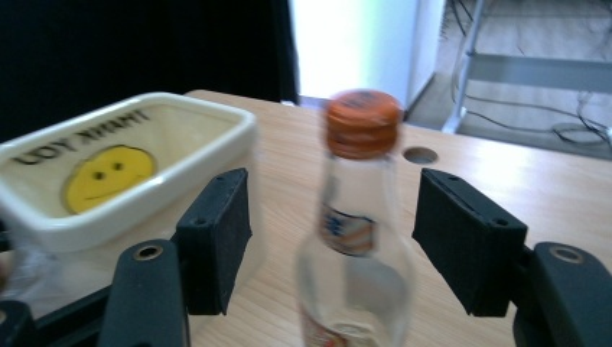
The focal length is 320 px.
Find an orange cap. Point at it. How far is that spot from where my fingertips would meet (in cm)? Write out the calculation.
Where the fingertips would meet: pixel (330, 191), depth ≈ 11.2 cm
Orange cap: pixel (363, 114), depth ≈ 10.6 cm
Ahead = object depth − fingertip depth = 10.6 − 11.2 = -0.6 cm
Right of the fingertips ≈ 1.1 cm
Down from the fingertips ≈ -2.6 cm
Distance = √(ahead² + right² + down²) = √((-0.6)² + 1.1² + (-2.6)²) = 2.9 cm
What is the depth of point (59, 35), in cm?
107.5
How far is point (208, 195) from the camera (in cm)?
8.3
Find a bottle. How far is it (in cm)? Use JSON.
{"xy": [354, 262], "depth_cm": 13.0}
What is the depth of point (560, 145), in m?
1.510
